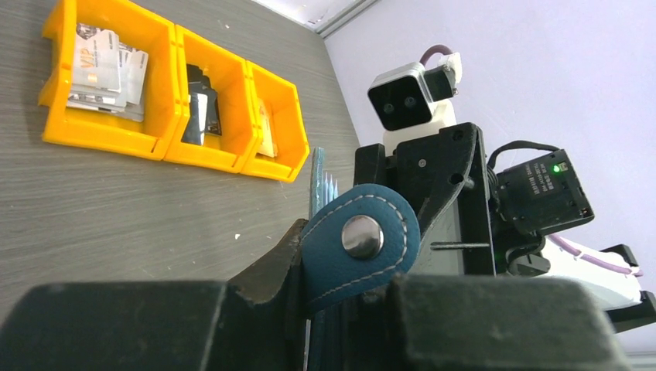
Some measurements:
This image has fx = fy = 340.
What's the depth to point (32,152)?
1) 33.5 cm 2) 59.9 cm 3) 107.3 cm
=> 1)
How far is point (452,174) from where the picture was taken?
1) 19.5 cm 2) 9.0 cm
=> 1)
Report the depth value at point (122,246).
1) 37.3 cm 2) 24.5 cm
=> 1)
